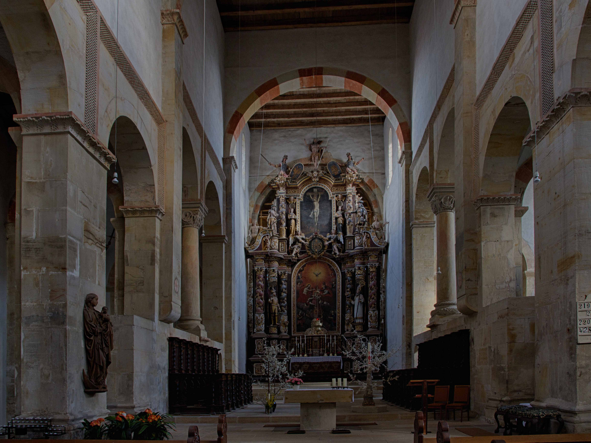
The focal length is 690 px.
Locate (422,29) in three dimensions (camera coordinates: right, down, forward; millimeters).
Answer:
(3463, -5230, 18832)

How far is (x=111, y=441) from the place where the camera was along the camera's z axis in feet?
20.0

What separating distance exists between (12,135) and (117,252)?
7.35 m

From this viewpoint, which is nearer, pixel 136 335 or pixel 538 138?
pixel 538 138

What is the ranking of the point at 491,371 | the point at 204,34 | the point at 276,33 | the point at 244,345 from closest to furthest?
the point at 491,371 → the point at 204,34 → the point at 276,33 → the point at 244,345

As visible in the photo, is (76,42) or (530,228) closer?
(76,42)

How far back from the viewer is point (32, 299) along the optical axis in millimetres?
7989

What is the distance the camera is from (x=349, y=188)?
27643mm

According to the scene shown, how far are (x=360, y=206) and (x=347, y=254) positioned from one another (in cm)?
197

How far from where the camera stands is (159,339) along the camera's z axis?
1254cm

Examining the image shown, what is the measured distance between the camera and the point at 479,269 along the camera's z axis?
469 inches

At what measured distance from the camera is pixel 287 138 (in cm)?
2859

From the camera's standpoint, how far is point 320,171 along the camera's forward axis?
28126mm

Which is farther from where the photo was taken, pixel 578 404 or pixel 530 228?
pixel 530 228

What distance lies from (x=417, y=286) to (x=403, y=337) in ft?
5.29

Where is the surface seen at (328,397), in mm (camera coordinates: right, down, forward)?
(453, 2441, 9586)

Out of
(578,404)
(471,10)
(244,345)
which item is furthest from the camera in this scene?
(244,345)

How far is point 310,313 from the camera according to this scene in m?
27.7

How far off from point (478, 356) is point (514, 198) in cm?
277

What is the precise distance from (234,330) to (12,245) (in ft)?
28.6

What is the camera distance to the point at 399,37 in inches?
848

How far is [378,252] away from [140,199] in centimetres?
1498

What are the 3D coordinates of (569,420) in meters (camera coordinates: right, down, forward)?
(2.93, 2.13, 7.39)
